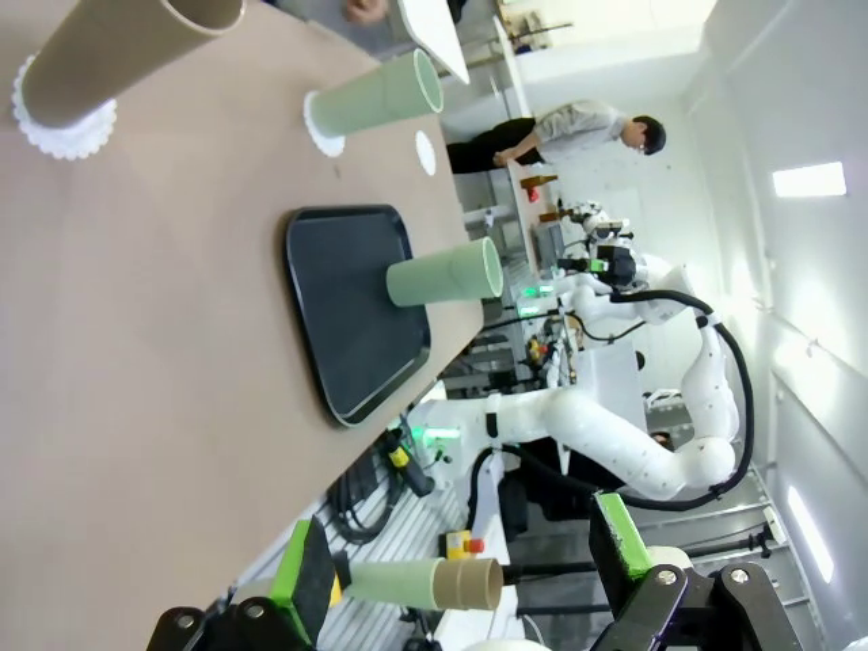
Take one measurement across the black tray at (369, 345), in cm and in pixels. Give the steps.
Physical size ≈ 26.0 cm
Opposite edges: (335, 207), (382, 400)
Size in pixels = √((382 - 335)² + (400 - 207)²) = 199 px
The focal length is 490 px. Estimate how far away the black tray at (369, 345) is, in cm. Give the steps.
Depth = focal length · physical size / size in pixels = 490 · 26.0 / 199 = 64.0 cm
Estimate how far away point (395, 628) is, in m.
0.81
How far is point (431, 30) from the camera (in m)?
1.29
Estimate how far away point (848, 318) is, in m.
2.19
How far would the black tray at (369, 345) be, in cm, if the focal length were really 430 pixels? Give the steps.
Depth = focal length · physical size / size in pixels = 430 · 26.0 / 199 = 56.2 cm
